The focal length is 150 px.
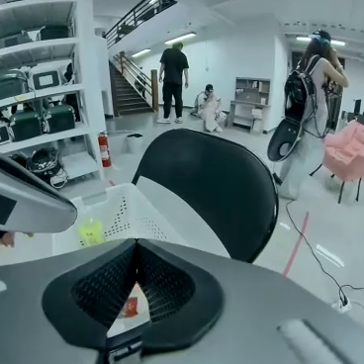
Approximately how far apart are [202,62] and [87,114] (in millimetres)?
4020

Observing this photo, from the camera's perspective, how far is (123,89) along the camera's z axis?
13.394 ft

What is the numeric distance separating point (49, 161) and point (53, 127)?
1.163 feet

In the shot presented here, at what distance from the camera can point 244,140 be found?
298.9cm

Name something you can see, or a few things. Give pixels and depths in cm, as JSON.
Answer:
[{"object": "basket", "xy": [119, 194], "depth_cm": 44.3}]

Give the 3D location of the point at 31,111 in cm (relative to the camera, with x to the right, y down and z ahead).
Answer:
(-129.0, -61.7, 78.5)

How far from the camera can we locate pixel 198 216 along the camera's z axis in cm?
37.8

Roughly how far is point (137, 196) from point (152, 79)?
4.351 meters

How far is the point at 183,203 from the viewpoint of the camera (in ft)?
1.356

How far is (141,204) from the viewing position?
426 mm

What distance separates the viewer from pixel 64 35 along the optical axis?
2.157ft

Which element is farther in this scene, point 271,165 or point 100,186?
point 271,165

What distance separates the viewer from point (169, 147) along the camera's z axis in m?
0.437

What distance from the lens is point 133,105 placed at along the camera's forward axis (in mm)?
3905

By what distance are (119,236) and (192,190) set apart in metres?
0.331

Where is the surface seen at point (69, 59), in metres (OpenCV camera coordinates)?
(-1.201, -1.409, 1.037)

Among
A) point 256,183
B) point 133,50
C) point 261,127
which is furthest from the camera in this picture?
point 133,50

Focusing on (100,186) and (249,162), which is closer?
(249,162)
